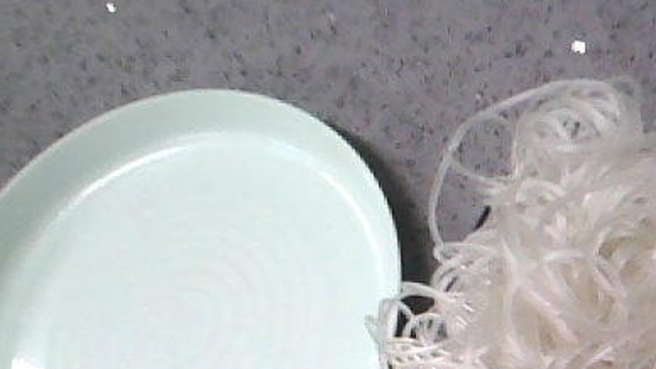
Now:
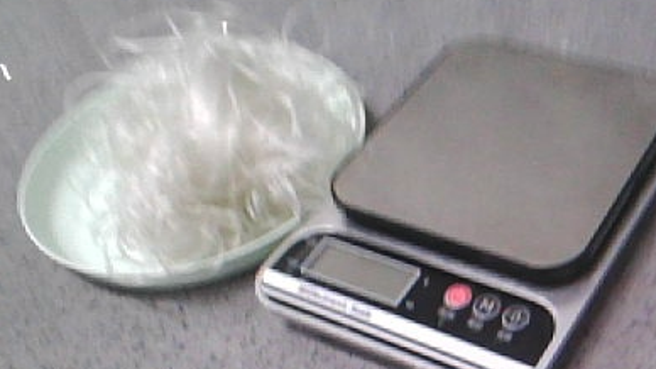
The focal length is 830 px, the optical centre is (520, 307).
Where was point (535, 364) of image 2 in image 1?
out of view
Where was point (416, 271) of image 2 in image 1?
out of view
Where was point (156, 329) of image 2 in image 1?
out of view
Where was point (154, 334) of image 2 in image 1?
out of view
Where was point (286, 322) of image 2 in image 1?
out of view
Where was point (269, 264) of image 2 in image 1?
out of view
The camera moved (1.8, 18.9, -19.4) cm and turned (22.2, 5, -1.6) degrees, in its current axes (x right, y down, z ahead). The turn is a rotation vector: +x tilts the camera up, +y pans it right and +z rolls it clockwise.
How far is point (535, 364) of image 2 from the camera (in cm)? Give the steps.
Match in image 1: out of view, so can't triangulate
Estimated depth ≈ 34.1 cm
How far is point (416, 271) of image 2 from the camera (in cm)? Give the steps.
Match in image 1: out of view, so can't triangulate
Estimated depth ≈ 38.0 cm
